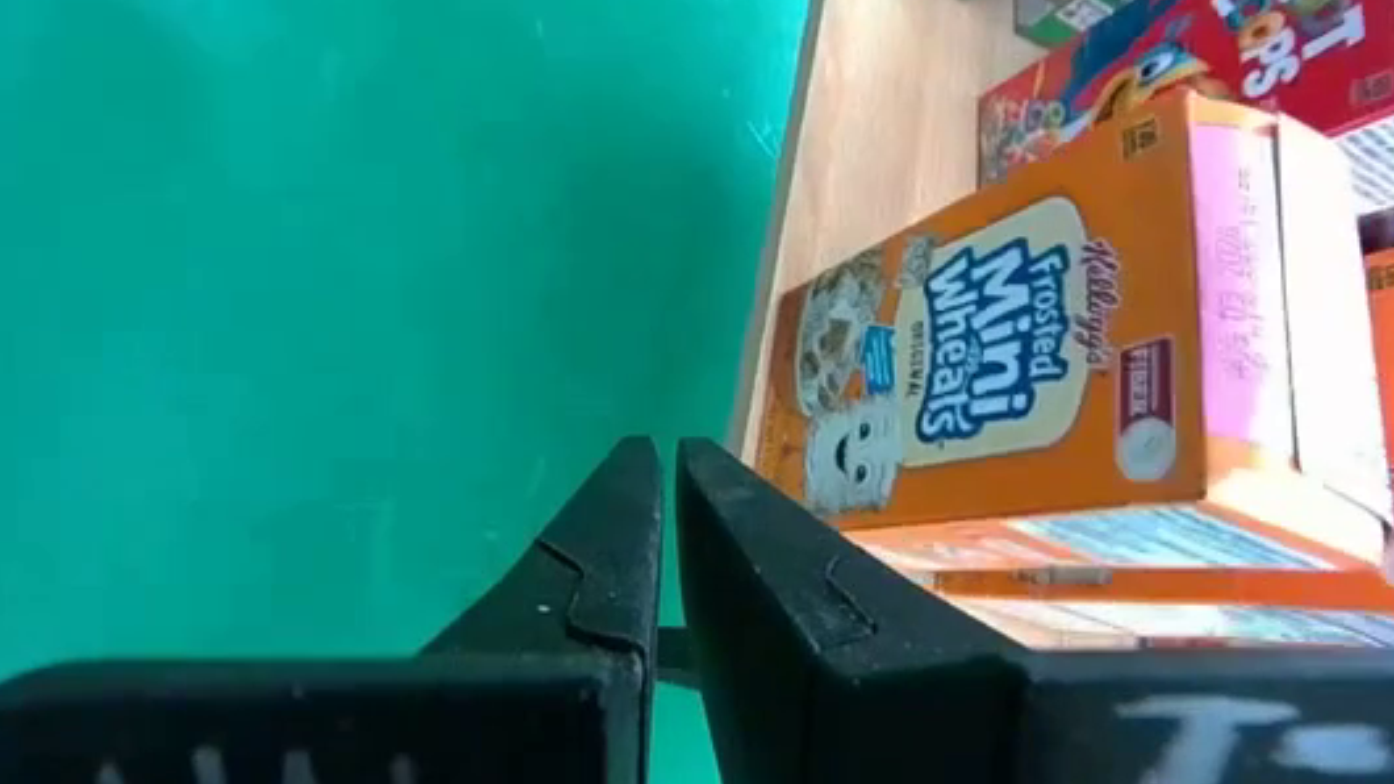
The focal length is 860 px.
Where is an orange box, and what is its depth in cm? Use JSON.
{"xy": [1042, 390], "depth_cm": 15.1}
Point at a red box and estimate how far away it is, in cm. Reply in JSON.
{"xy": [1295, 24], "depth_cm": 20.7}
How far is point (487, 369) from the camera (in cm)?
36.4
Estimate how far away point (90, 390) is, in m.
0.303
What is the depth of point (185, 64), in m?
0.346
